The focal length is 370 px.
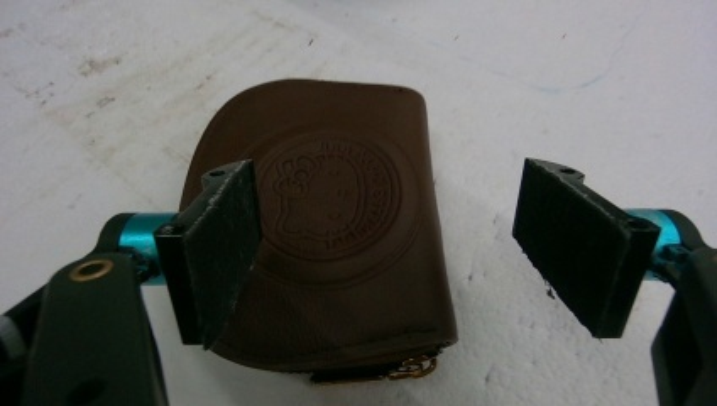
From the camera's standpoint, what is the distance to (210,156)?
122mm

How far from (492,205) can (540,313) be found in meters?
0.044

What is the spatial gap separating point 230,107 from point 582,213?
4.76 inches

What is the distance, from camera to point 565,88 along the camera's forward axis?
0.183 metres

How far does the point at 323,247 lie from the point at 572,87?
0.514 feet

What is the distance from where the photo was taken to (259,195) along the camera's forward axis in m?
0.120

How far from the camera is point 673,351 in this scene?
67 mm

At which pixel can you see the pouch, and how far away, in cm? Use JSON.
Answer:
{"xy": [330, 229], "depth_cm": 11.3}

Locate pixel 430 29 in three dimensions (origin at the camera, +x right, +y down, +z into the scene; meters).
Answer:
(0.041, -0.099, 0.210)

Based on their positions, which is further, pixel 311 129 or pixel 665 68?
pixel 665 68

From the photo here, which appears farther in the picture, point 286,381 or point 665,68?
point 665,68

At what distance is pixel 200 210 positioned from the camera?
77 millimetres

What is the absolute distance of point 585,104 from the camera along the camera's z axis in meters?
0.178

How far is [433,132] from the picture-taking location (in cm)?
16.9

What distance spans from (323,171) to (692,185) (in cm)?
15.4

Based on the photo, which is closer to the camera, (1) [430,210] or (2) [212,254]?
(2) [212,254]

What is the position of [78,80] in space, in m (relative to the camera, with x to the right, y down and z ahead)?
(-0.146, -0.064, 0.190)

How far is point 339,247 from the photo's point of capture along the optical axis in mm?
110
